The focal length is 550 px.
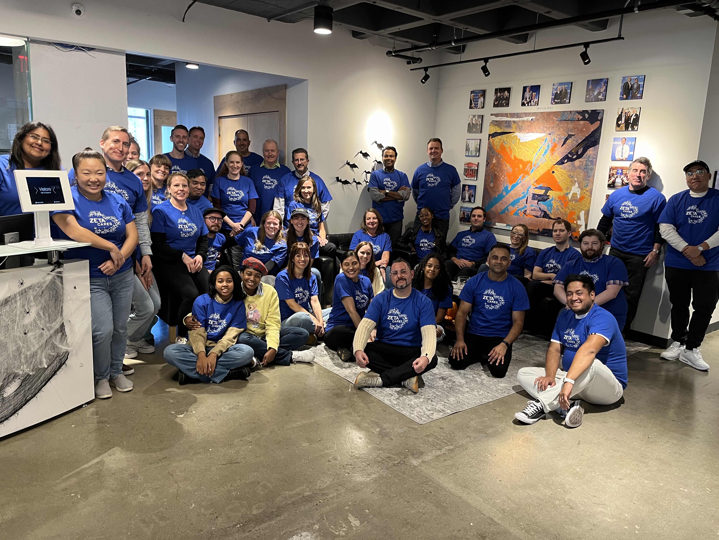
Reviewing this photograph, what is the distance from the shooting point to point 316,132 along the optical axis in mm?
6582

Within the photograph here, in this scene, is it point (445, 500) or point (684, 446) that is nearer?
point (445, 500)

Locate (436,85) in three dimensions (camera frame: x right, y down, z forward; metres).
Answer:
(1.08, -2.58, 7.63)

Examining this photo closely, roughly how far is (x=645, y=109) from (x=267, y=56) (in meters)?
3.97

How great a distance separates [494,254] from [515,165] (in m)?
2.60

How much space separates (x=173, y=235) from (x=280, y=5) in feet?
8.40

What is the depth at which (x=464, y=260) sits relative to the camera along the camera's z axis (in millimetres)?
6375

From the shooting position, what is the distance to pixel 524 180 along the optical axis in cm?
663

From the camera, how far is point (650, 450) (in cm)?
329

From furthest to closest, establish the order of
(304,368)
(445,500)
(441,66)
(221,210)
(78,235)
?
(441,66) > (221,210) > (304,368) > (78,235) > (445,500)

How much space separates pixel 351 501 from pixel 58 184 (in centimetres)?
235

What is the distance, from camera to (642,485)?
2.90 m

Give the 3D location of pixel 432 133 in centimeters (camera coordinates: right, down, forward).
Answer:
(103, -194, 774)

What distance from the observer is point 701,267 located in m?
4.76

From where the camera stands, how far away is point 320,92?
654 cm

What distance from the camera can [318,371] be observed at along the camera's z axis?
431cm

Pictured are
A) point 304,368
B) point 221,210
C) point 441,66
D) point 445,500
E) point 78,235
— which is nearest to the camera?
point 445,500

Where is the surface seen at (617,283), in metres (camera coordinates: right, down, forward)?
(2.23, 0.12, 4.73)

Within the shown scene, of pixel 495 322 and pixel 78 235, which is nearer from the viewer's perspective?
pixel 78 235

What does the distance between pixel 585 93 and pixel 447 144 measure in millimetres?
2043

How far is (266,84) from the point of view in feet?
23.1

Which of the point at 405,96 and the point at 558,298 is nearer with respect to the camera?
the point at 558,298

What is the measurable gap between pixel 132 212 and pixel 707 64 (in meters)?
5.08
